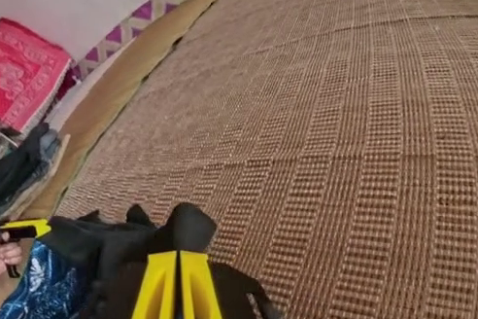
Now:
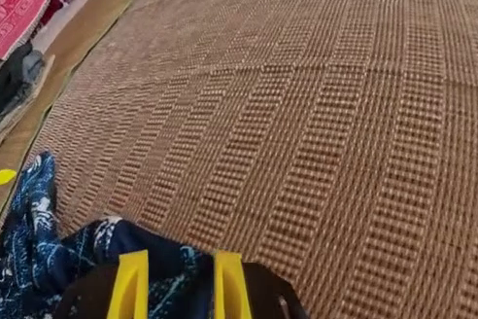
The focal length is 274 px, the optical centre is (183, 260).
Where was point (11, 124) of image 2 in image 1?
[29, 199]
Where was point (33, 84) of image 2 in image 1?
[50, 162]
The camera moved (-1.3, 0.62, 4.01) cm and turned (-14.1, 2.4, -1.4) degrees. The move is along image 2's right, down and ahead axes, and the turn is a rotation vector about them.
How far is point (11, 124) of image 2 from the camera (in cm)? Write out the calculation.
Same point in image 1: (29, 199)
Lens distortion: too large to triangulate
Depth by eye ≈ 66.5 cm
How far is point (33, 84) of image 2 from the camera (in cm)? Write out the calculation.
Same point in image 1: (50, 162)
Lens distortion: too large to triangulate
Depth by eye ≈ 68.3 cm
